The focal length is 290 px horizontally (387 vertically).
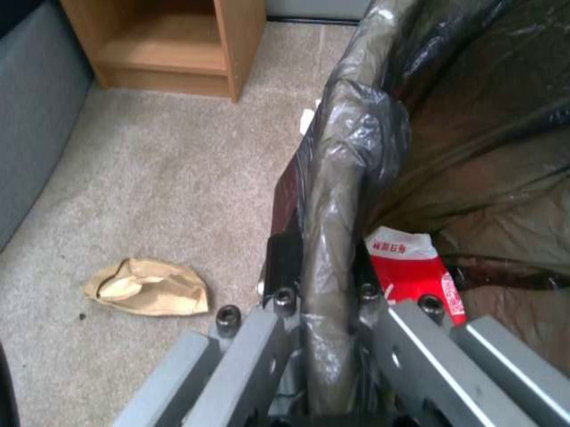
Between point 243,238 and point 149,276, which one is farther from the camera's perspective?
point 243,238

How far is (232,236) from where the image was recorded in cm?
58.3

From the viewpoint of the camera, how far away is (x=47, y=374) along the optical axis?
485 millimetres

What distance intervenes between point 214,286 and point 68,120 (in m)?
0.532

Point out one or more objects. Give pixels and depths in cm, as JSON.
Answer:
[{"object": "brown wrapper", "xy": [145, 288], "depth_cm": 48.6}]

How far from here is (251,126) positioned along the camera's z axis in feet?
2.369

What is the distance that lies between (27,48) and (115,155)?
0.741 ft

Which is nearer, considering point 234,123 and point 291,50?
point 234,123

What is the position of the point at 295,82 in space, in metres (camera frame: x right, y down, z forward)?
(0.032, -0.276, 0.787)

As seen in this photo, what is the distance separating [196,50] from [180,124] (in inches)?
6.32

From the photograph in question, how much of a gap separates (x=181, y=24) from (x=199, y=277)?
1.987 feet

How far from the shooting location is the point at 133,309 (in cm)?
50.7

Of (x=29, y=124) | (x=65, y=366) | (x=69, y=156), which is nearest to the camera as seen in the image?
(x=65, y=366)

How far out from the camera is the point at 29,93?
622mm

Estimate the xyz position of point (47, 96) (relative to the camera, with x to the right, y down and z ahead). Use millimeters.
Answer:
(-545, -210, 663)

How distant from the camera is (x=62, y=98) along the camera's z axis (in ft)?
2.298

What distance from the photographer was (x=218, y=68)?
28.47 inches

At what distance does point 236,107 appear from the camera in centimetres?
76.0
